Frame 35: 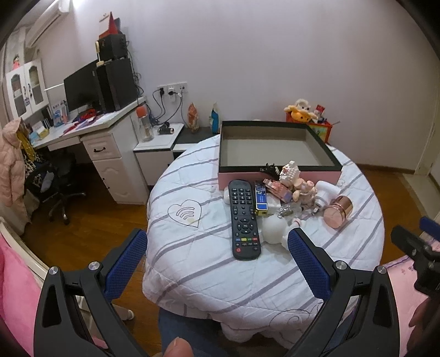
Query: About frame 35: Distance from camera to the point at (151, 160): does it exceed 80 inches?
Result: Nope
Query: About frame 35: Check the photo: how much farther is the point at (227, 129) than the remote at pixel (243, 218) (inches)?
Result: Roughly 9.1 inches
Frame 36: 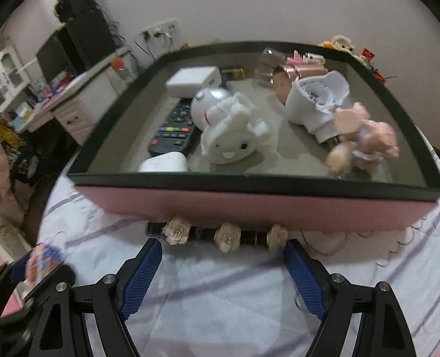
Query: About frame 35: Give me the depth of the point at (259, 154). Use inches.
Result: Roughly 17.5 inches
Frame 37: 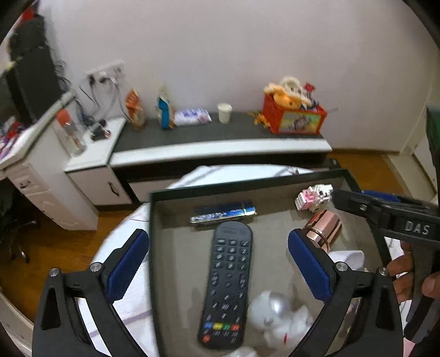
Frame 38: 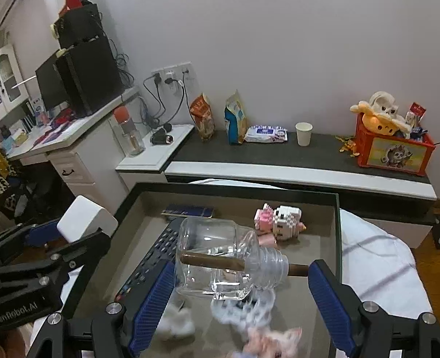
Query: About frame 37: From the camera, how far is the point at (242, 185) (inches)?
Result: Roughly 7.6 inches
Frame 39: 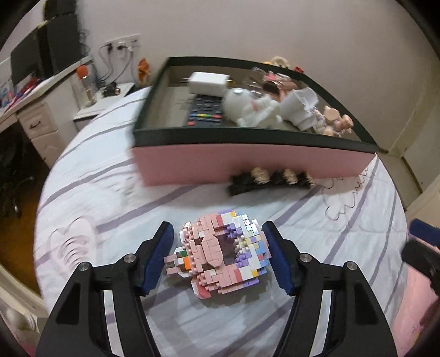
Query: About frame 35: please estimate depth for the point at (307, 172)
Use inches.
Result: Roughly 12.5 inches
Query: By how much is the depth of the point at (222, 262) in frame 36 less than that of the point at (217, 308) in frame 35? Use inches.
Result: 3.1 inches
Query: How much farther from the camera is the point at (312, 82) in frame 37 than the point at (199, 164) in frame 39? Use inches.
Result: 29.0 inches
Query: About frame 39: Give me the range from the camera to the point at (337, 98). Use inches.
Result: Roughly 43.1 inches
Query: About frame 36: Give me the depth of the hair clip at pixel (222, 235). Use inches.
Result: Roughly 4.1 inches
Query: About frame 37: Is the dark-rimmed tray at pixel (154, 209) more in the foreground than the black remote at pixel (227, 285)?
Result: Nope
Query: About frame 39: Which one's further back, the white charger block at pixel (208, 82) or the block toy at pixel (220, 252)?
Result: The white charger block
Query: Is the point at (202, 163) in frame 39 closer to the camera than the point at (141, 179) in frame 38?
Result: Yep
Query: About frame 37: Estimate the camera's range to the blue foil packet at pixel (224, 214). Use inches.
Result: Roughly 8.1 inches
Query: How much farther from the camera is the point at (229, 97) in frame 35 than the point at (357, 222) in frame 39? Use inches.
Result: 41.3 inches
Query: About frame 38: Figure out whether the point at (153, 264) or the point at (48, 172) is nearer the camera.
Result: The point at (153, 264)
